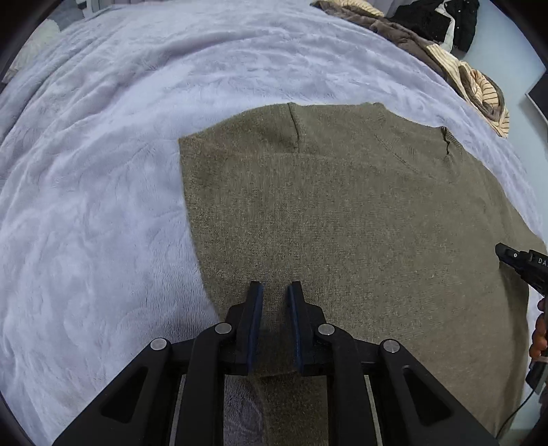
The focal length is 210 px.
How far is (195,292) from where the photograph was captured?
0.11 metres

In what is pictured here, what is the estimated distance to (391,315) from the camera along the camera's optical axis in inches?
4.48

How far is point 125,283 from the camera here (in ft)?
0.34

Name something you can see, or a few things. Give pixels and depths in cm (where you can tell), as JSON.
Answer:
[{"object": "striped garment", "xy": [473, 79]}, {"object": "olive knitted sweater", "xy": [343, 206], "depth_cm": 13.6}]

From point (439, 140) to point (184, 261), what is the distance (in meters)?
0.31

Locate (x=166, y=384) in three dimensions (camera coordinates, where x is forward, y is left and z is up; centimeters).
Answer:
(5.2, 3.7, -5.2)

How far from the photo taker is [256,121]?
0.476ft

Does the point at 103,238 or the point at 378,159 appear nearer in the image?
the point at 103,238

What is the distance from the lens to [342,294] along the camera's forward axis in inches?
4.56

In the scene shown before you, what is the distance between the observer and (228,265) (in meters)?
0.11

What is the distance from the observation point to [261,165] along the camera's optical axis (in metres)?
0.14

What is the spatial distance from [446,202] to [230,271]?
21.1 centimetres

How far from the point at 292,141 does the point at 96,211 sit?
0.16 metres

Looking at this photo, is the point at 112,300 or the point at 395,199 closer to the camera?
the point at 112,300

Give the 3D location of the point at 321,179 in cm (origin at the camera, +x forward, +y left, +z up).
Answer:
(14.0, -3.2, 3.8)

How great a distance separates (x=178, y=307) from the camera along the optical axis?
0.344 feet

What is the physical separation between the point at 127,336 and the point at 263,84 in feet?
0.76

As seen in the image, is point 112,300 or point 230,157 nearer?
point 112,300
